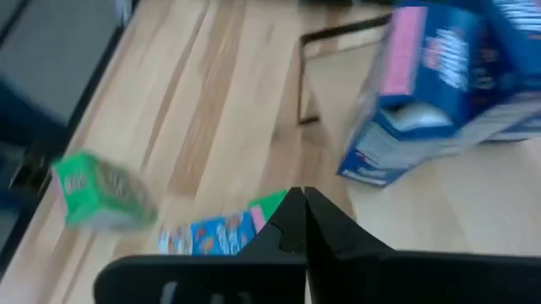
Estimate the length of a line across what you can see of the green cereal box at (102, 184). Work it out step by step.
Actual span ≈ 8.9 cm
Edge pixels: (95, 156), (113, 229)
Span in pixels = √((113 − 95)² + (229 − 156)²) = 75 px
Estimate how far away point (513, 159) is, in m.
0.235
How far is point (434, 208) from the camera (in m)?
0.226
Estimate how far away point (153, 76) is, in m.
0.468
